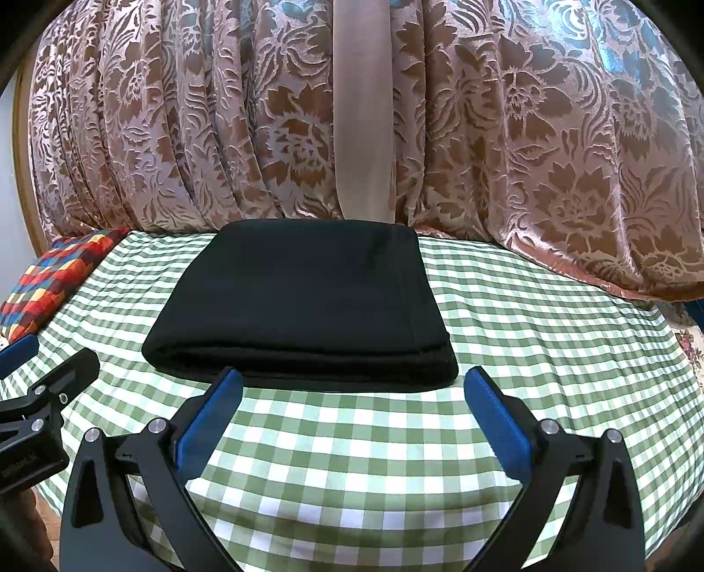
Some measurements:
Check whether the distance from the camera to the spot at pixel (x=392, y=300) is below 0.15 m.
Nope
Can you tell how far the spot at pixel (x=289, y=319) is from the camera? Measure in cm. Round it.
Approx. 22 cm
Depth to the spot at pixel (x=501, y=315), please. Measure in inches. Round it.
Approx. 12 in
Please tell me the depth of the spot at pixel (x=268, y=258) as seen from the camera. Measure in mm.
Approx. 286 mm
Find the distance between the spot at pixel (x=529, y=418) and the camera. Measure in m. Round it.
Approx. 0.07 m
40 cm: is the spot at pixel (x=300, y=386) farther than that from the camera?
Nope
